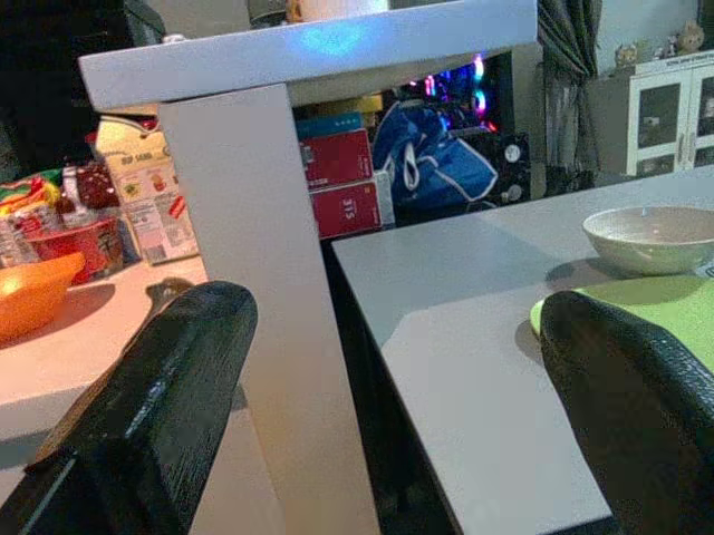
Depth comparison of the point at (x=426, y=451) and the point at (x=121, y=66): the farther is the point at (x=426, y=451).
In this image, the depth of the point at (x=119, y=55) is roughly 306 mm.
The point at (x=408, y=438) lies at a distance from the point at (x=384, y=382) of about 93 mm.
The range from the camera to the point at (x=427, y=118) is 1058 mm.
The distance from the camera to the point at (x=268, y=475) is 457 mm.
The point at (x=408, y=438) lies at roughly 395 mm from the camera.
The image puts the point at (x=384, y=382) at a depth of 483 mm.
Taking depth into account, the point at (x=121, y=66) and the point at (x=427, y=118) are 840 mm apart.
